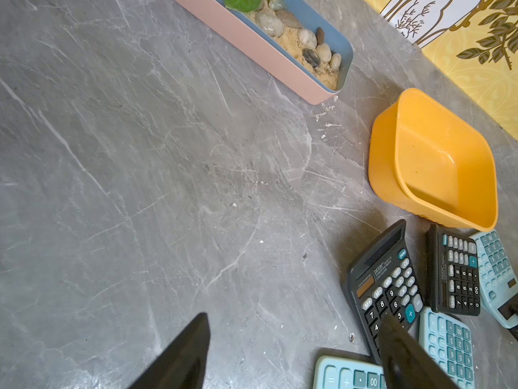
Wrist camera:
Question: How far in front of the tool tip does the yellow storage box at pixel (389, 163) sit along the tool axis, ignoring sideways offset? I need it in meters.
Answer: around 0.237 metres

Question: The gripper needs to line up with the clustered calculators at pixel (385, 281); what side-to-side move does that take? I need it in meters.
Answer: right: 0.125 metres

Question: Please report the left/right offset of the yellow storage box at pixel (389, 163) from the gripper. I need it in meters.
Answer: right: 0.132 metres

Question: sideways move needed to align with the planter tray at pixel (280, 61)? I need it in meters.
Answer: left: 0.013 metres

Question: In the gripper frame, how far must I translate up or down so I'm aligned with the planter tray at pixel (280, 61)? I need it in meters.
Answer: up: 0.093 metres

Question: Going 0.39 metres along the direction the fingers point: short of the clustered calculators at pixel (385, 281) still? Yes or no?
Answer: no

